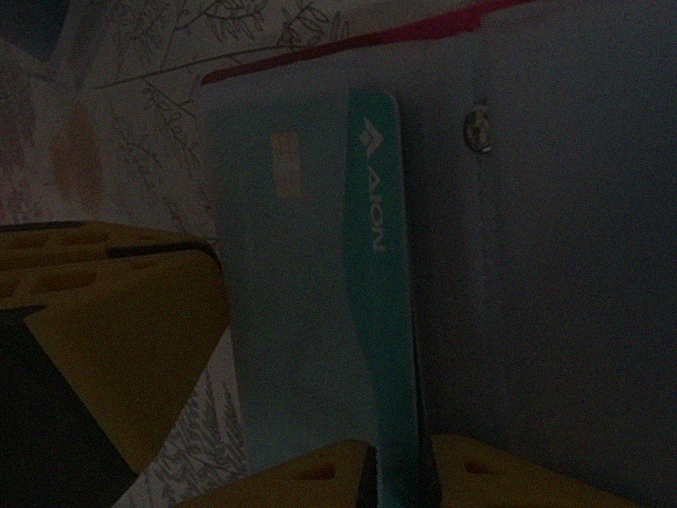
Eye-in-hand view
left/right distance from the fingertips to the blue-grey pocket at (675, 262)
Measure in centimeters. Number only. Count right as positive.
3
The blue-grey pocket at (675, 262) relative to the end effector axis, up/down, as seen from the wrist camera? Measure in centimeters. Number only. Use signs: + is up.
4
